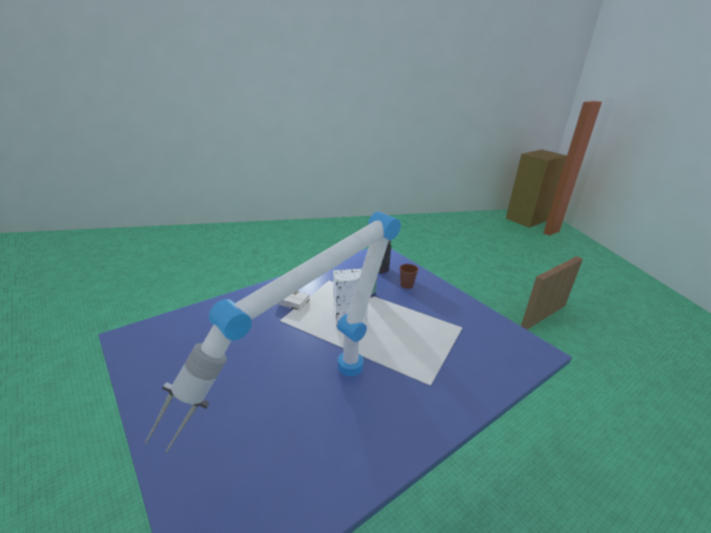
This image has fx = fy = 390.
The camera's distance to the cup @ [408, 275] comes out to 1.44 m.
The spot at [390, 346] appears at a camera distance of 1.20 m.
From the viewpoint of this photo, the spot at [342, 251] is 0.86 m away.
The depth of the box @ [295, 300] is 1.34 m.
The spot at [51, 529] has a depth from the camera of 1.51 m.
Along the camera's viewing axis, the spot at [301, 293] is 1.38 m out.
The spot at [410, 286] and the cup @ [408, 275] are 0.05 m apart.
